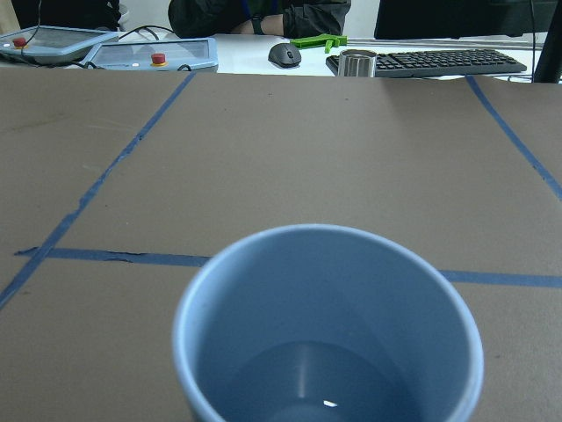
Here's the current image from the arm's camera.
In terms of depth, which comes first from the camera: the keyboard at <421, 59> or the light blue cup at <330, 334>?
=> light blue cup
